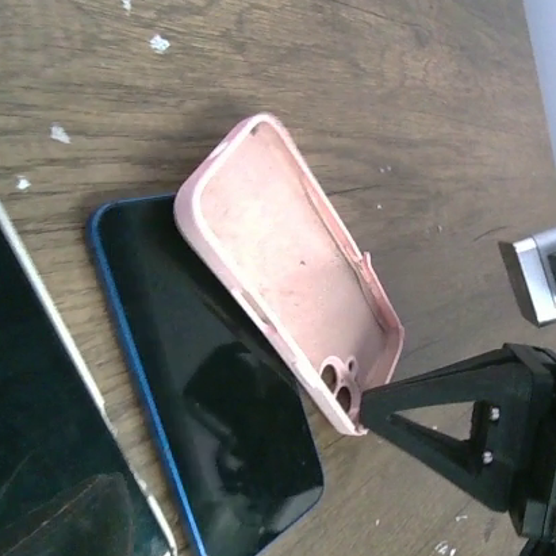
- If the camera were centred on the white-rimmed phone at (x=4, y=426) and should pan to centre the blue phone at (x=221, y=399), which pan direction would be an error, left or right?
= left
- Numbering them 1 and 2 from the right in this photo, which gets number 1, the blue phone at (x=221, y=399) or the white-rimmed phone at (x=4, y=426)?
= the blue phone
